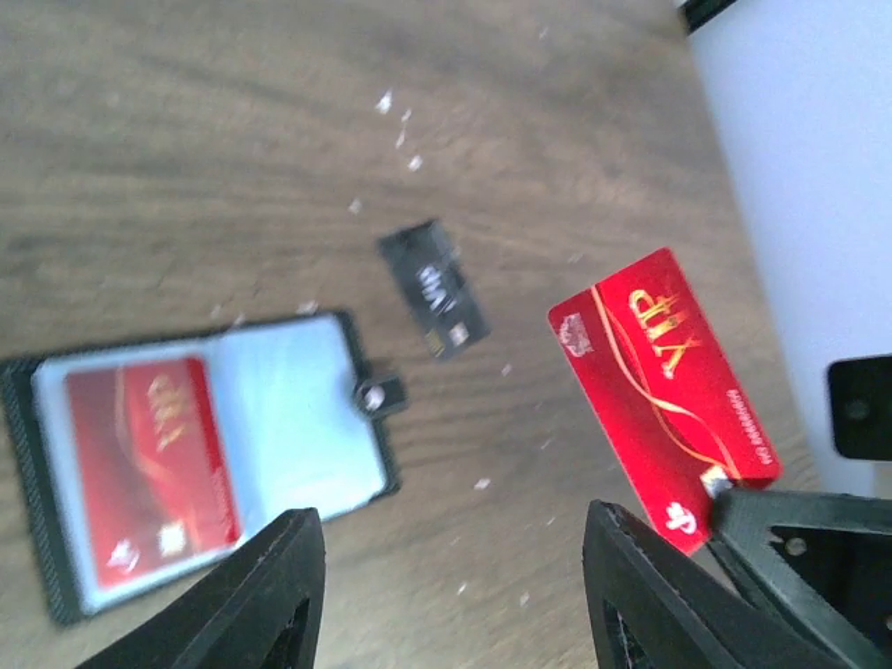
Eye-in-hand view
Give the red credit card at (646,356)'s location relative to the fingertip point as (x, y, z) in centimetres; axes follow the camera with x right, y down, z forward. [6.0, -2.9, 7.5]
